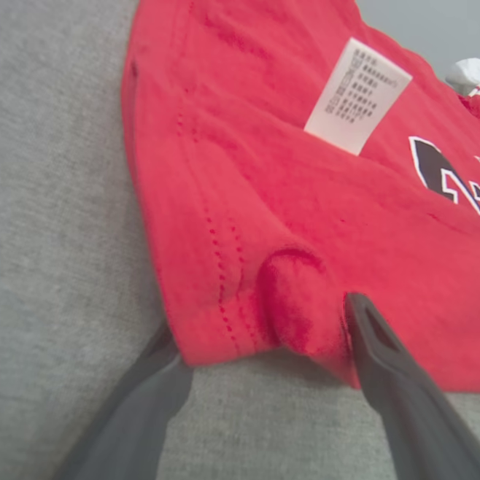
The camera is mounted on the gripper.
Query: Determine whether the white care label is wider than 13 millimetres.
Result: Yes
Query: How far off is the white care label from whoever took this picture? A rough figure will do. Answer in a sentence.
Result: Along the camera's viewing axis, the white care label is 115 millimetres out.
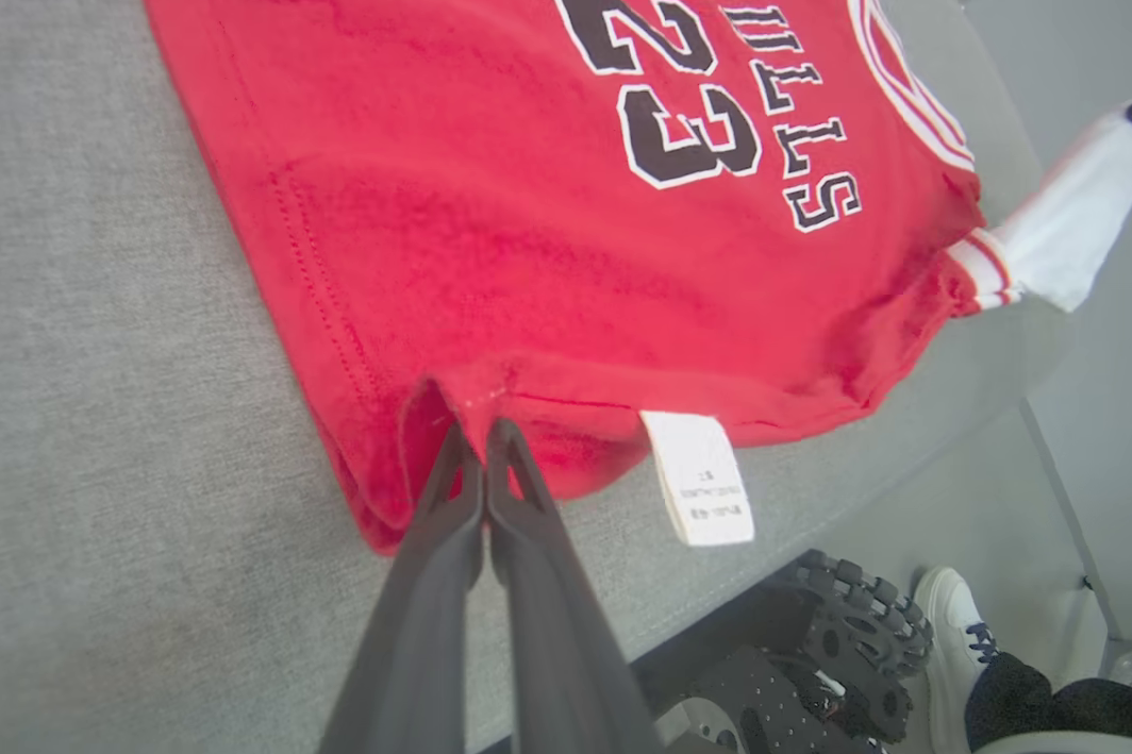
Query: How far off is the white label from whoever took this picture? A rough figure will do. Answer in a sentence.
Result: Along the camera's viewing axis, the white label is 115 millimetres out.
